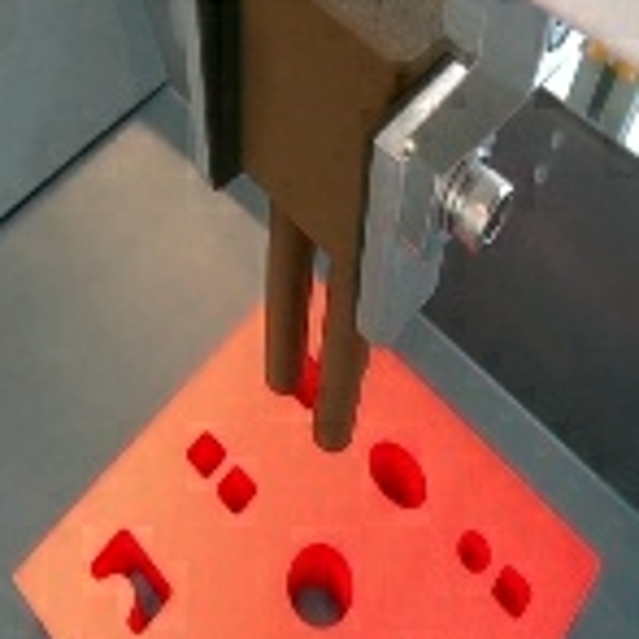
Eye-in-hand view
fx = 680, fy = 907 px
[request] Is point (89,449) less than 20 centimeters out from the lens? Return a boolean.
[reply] false
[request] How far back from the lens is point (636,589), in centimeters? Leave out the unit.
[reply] 43.0
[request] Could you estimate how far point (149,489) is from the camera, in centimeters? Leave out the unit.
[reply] 37.7
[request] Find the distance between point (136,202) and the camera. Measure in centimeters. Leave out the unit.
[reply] 53.4
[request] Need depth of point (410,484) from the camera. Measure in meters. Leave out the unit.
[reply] 0.410
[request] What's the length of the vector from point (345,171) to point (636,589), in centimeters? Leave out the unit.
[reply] 38.4
